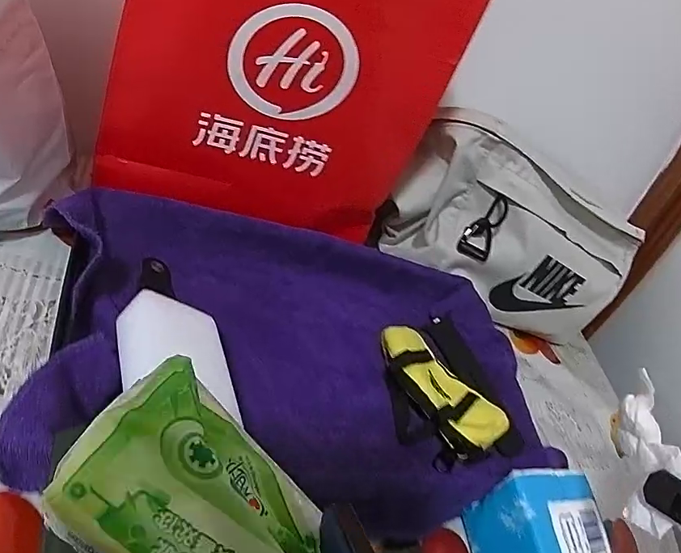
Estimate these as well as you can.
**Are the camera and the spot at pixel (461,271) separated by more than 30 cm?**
yes

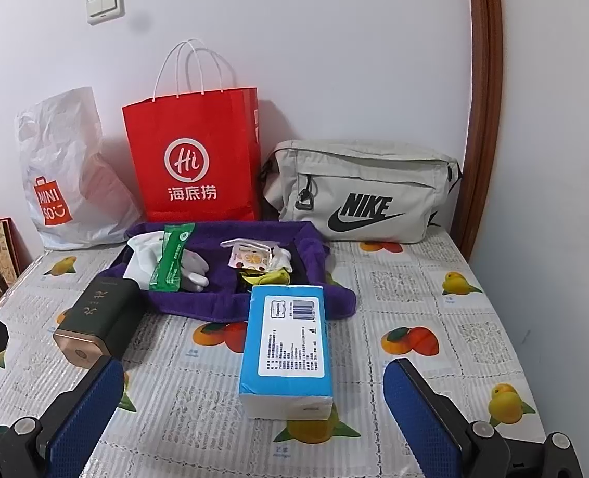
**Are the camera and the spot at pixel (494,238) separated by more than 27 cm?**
yes

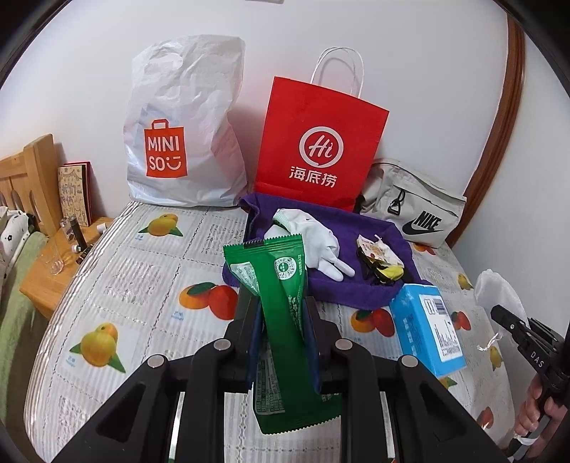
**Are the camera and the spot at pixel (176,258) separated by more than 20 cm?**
yes

